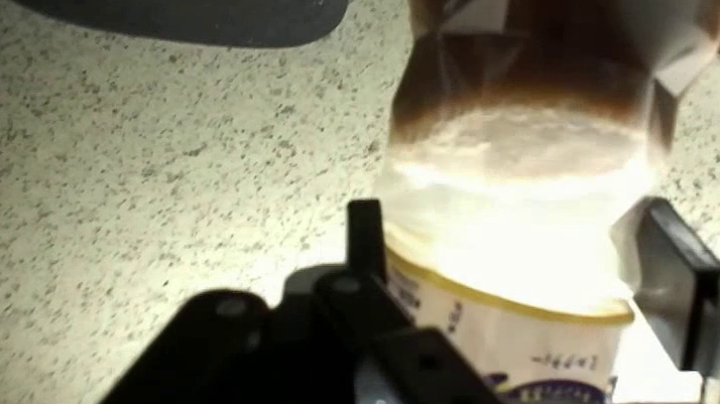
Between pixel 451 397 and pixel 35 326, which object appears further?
pixel 35 326

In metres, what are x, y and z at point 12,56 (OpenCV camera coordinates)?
(-0.257, -0.108, 0.548)

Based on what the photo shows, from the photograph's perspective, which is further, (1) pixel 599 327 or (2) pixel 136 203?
(2) pixel 136 203

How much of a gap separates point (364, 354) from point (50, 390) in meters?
0.464

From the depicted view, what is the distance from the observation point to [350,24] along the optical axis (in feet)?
1.755

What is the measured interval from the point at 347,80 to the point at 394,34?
4.9 centimetres

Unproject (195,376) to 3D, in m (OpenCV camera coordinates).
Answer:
(-0.022, 0.023, 0.101)

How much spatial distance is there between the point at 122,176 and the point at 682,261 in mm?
448

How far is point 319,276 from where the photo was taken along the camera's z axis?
12.8 cm

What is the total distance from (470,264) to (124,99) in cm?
42.7

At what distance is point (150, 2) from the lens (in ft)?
1.514

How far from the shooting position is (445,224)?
0.527ft

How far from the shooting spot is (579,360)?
6.27 inches

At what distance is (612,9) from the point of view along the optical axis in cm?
14.7

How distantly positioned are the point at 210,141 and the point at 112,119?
75 millimetres

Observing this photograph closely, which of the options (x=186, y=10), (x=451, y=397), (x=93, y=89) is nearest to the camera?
(x=451, y=397)

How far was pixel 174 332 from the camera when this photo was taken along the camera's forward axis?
4.39 inches

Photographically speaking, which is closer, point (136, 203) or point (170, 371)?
point (170, 371)

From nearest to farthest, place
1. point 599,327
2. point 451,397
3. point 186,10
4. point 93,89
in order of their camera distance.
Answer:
1. point 451,397
2. point 599,327
3. point 186,10
4. point 93,89

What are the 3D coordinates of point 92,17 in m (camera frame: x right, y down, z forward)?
(-0.181, -0.125, 0.498)

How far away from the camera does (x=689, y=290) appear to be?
133mm

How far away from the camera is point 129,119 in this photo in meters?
0.529

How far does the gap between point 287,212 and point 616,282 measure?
357mm
